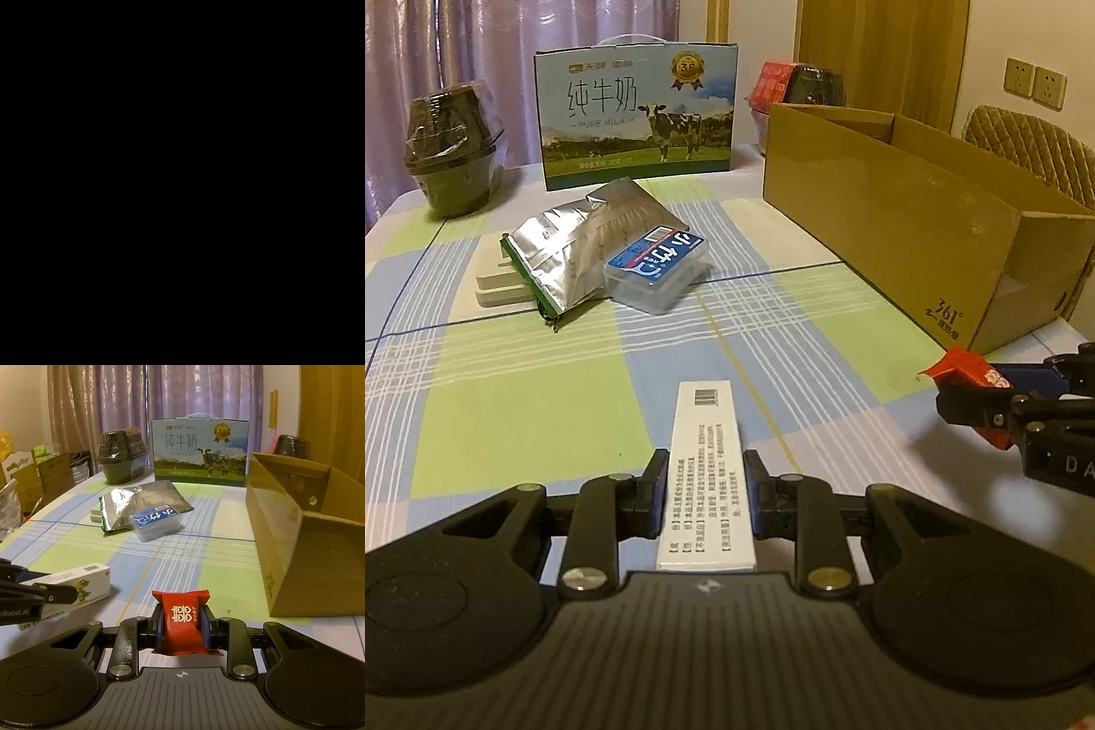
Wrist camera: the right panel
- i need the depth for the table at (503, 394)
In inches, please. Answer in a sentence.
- The depth of the table at (503, 394) is 9.6 in.
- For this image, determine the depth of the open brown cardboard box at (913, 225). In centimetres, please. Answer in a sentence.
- The open brown cardboard box at (913, 225) is at a depth of 29.9 cm.
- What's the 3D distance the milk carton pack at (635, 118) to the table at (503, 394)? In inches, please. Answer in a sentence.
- Taking depth into account, the milk carton pack at (635, 118) and the table at (503, 394) are 16.7 in apart.
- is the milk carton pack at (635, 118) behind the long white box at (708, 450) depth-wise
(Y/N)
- Y
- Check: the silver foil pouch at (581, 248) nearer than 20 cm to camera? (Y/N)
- N
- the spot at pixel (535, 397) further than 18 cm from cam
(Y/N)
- Y
